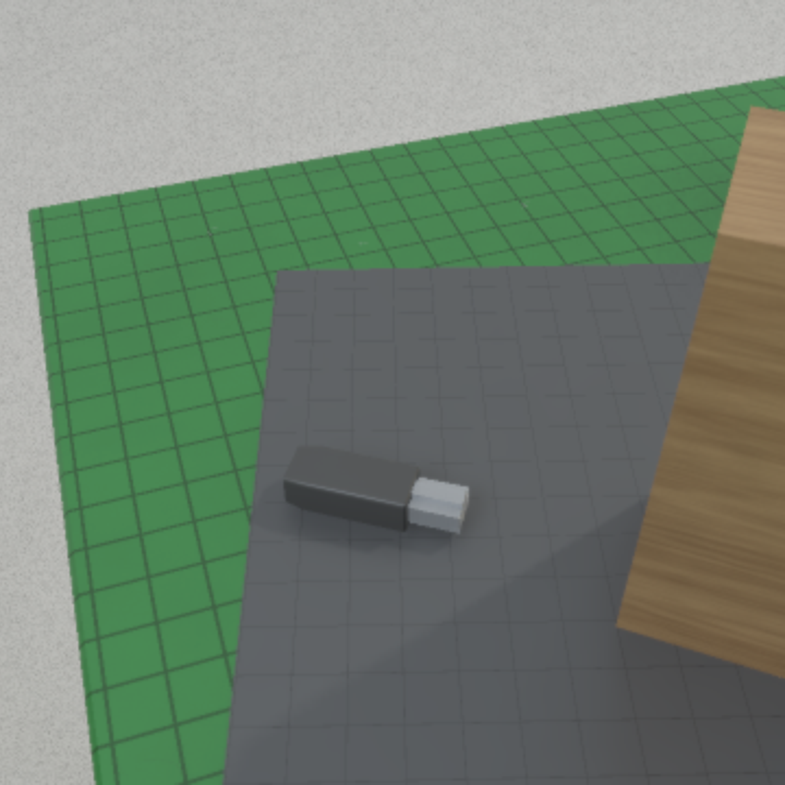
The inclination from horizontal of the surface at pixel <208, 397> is 0 deg.
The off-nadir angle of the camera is 46 deg.
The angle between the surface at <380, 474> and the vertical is 90 deg.
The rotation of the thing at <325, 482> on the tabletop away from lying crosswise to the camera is 16 deg.
